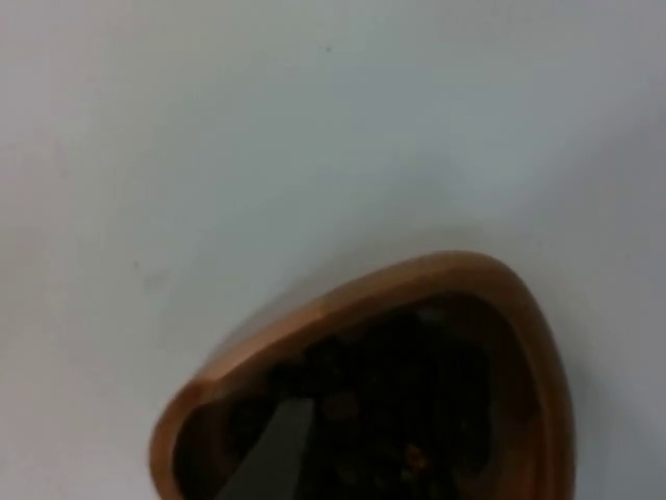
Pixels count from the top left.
The straight-line distance between the point at column 651, row 374 and the cup @ column 415, row 275 is 69 mm.
The cup @ column 415, row 275 appears at a camera distance of 152 mm.
The camera sees the point at column 114, row 140 at a depth of 172 mm.
By my estimate, the point at column 27, row 88 is 174 mm from the camera.
Along the camera's viewing axis, the point at column 516, row 283 is 157 mm out.
In the real scene, the point at column 516, row 283 and the point at column 27, row 88 are separated by 140 mm, point to point.
